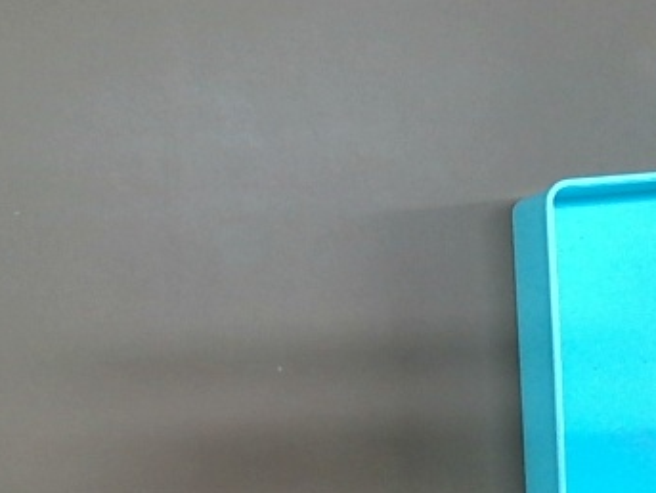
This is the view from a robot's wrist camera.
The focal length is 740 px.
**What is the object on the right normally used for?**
It is normally used for holding or sorting items.

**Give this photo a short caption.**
Corner of a bright blue tray on grey

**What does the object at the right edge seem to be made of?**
It seems to be made of plastic.

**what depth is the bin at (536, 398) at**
It's roughly 54.0 cm from the lens.

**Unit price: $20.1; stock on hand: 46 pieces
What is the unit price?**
$20.1

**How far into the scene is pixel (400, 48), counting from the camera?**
Pixel (400, 48) sits about 57.0 cm away.

